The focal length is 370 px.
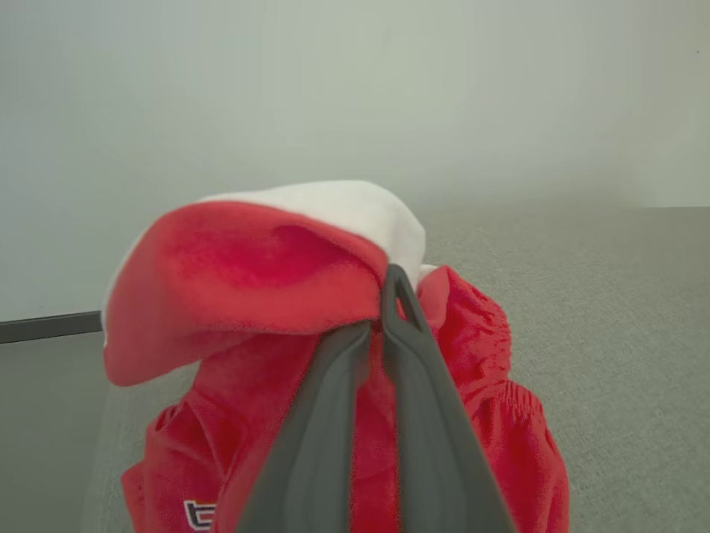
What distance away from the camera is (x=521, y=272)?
30.8cm

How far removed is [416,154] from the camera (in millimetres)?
570

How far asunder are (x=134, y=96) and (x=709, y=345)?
0.602 metres

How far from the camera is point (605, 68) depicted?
21.01 inches

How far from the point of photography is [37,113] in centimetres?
40.0

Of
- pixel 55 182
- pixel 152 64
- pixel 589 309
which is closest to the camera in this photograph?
pixel 589 309

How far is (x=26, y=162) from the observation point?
0.435 m

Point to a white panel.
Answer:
[367, 209]

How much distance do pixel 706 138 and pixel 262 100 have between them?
87.3 centimetres

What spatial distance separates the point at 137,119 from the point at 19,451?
43.9 cm

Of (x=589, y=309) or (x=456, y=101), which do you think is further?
(x=456, y=101)

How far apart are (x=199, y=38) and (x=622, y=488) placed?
52.6 cm

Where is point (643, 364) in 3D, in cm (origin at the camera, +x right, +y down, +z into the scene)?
(20.3, 6.9, 25.2)

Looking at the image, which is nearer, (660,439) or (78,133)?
(660,439)

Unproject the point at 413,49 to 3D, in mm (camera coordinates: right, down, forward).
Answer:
(73, -271, 452)

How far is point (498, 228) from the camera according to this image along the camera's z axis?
1.173ft

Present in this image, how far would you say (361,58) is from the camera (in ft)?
1.465

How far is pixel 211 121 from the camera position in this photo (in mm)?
459
